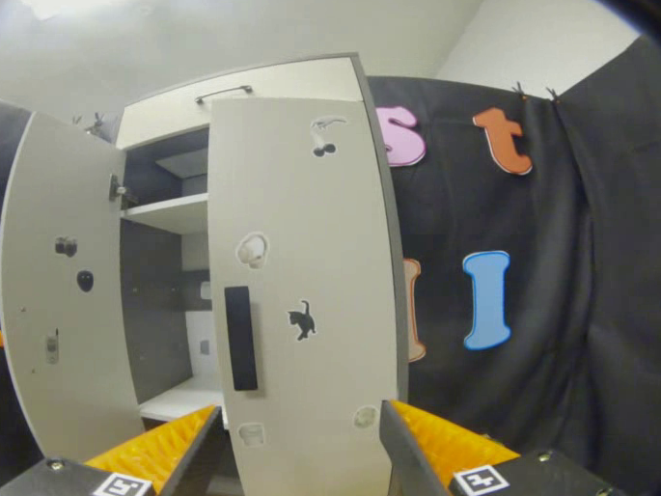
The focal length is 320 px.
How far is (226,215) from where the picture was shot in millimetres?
400

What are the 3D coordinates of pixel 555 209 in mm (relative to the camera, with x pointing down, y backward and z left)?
(-165, -824, -745)

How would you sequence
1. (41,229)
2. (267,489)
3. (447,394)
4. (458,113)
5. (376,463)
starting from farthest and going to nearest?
(458,113) > (447,394) > (376,463) > (267,489) > (41,229)

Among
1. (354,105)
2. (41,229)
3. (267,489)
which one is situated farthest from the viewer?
(354,105)

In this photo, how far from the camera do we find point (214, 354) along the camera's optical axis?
0.713 metres

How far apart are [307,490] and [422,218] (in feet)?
2.506

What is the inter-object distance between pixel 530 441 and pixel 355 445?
0.904 metres

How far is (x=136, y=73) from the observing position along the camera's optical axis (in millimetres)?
1636

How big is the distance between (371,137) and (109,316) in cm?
56.2

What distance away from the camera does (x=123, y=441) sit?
1.148ft

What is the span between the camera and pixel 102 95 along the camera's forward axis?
1.624 m

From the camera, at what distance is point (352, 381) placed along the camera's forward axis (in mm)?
407

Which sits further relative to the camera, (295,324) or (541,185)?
(541,185)

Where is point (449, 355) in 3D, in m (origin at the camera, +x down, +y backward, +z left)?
(0.335, -0.788, -0.347)

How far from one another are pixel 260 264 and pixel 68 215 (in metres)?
0.322

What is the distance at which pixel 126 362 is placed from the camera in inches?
17.17

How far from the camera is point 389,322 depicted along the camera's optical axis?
17.13 inches

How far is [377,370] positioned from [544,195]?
86.2cm

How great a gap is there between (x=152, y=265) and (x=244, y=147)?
38.7 cm

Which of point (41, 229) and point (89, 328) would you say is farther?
point (89, 328)

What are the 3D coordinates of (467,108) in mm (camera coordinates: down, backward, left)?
(-541, -882, -472)

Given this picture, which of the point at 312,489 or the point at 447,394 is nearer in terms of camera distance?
the point at 312,489

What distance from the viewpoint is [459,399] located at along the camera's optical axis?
775 mm
